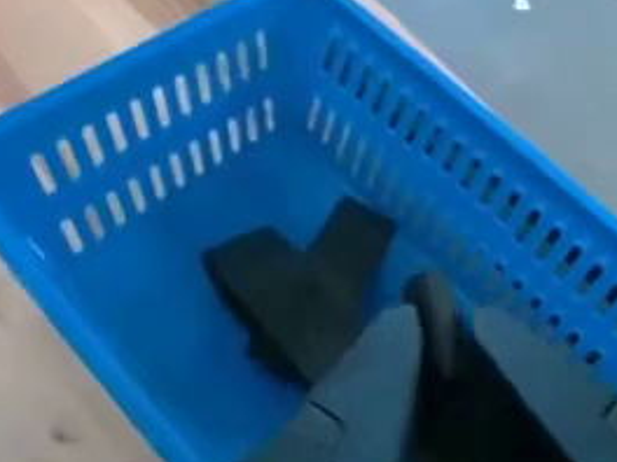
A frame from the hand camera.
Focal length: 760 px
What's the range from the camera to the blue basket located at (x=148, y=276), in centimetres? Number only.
21.9

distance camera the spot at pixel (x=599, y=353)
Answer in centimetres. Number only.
19.8

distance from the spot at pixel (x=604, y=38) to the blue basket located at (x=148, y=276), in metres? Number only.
1.562

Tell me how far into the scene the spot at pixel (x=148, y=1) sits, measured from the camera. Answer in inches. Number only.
11.2

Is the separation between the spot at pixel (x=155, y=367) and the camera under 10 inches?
yes

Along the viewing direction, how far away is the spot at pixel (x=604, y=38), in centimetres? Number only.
156.1

